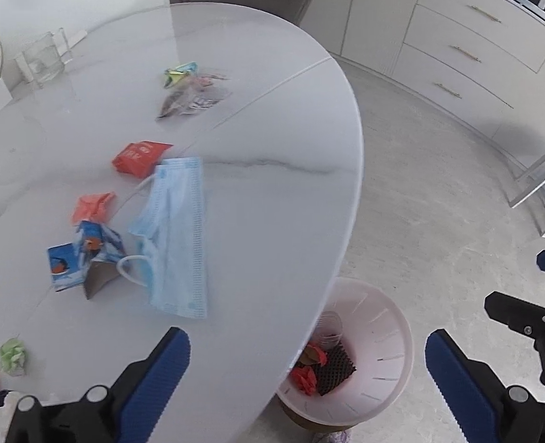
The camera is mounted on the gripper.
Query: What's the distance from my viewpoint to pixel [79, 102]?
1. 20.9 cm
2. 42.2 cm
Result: 2.
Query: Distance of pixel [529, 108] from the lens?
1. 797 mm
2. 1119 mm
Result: 2.
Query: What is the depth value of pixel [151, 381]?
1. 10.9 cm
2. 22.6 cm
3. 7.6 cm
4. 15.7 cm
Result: 3.
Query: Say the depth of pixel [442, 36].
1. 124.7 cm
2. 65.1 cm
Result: 1.
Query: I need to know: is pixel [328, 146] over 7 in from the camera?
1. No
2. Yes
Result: 2.
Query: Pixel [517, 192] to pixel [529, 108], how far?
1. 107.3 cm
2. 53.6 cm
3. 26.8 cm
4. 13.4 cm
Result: 2.
